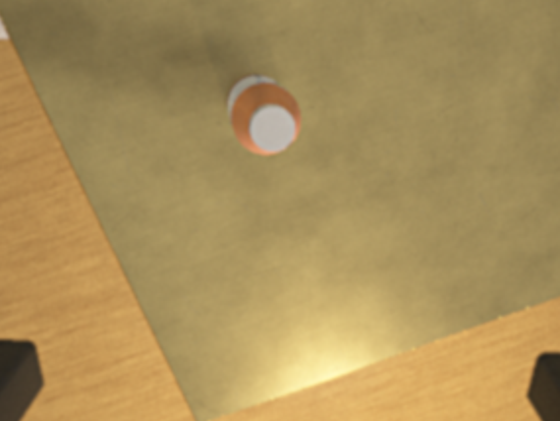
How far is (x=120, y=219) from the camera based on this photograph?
45.5cm

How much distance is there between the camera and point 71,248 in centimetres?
123.2

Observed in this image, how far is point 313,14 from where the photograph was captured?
0.416 meters

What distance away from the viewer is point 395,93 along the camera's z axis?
45.0 cm

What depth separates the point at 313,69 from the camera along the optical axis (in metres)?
0.432

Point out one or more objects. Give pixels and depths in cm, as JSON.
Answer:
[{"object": "bottle", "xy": [266, 119], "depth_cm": 32.0}]

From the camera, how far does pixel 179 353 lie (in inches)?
20.23

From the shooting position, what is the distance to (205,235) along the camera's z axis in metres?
0.472

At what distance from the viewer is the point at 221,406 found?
1.788ft
